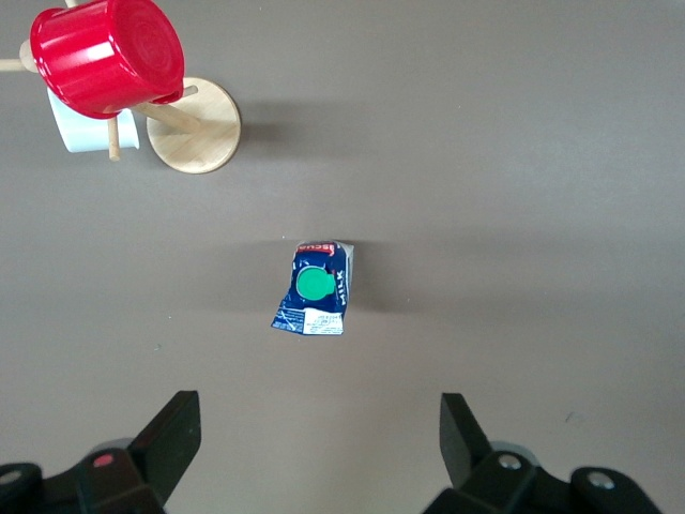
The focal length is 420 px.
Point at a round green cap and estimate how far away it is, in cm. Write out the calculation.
Location: (315, 283)
Edges: (297, 283), (334, 283)
Apparent size = 334 - 297 = 37 px
Actual size ≈ 3.6 cm
Depth = focal length · actual size / apparent size = 420 · 3.6 / 37 = 40.9 cm
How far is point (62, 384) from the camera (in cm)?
62.6
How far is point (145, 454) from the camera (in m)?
0.114
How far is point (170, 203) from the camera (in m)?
0.581
